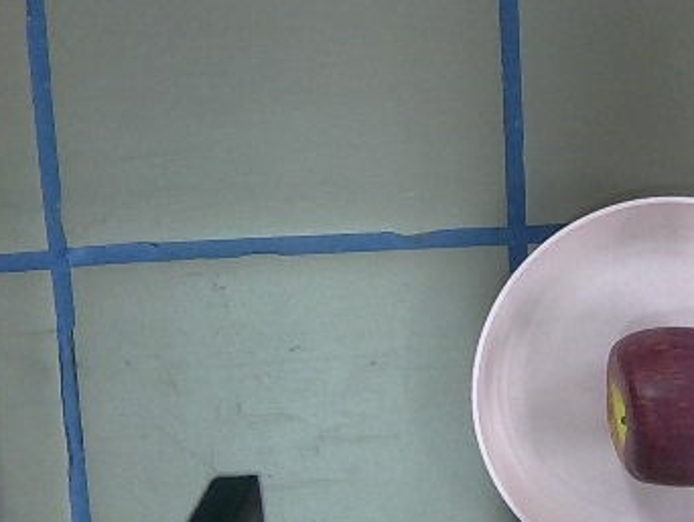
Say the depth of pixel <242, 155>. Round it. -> 0.50 meters.
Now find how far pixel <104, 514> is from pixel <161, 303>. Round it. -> 0.12 meters.
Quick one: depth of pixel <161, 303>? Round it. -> 0.51 meters.
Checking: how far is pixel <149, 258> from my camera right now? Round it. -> 0.51 meters.
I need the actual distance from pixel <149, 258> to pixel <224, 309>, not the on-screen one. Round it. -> 0.05 meters.
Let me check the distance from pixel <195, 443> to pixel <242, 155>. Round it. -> 0.15 meters.
